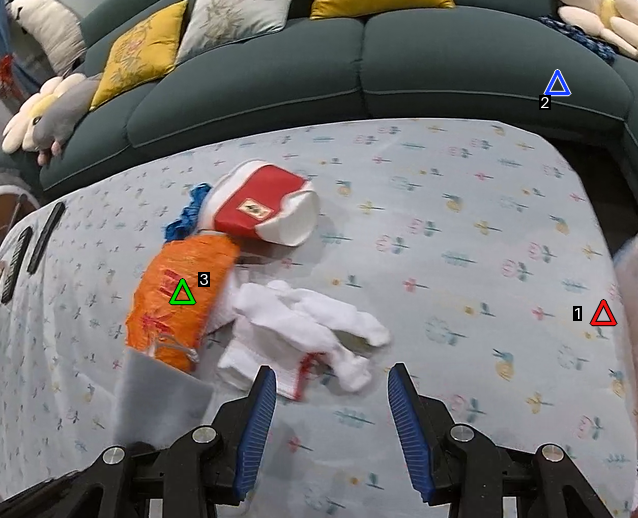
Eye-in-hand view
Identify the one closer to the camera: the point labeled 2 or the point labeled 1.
the point labeled 1

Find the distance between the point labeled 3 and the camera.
223 mm

